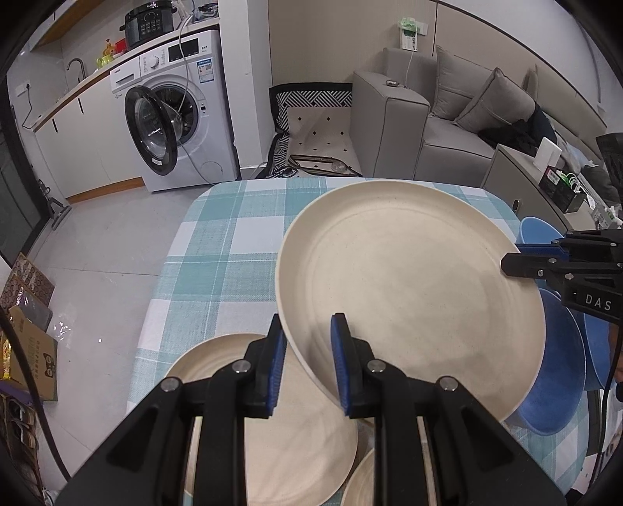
washing machine visible: Yes
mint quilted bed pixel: Not in frame
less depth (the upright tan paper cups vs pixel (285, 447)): Can't see any upright tan paper cups
estimated depth of the grey sofa located at (448, 129): 0.953 m
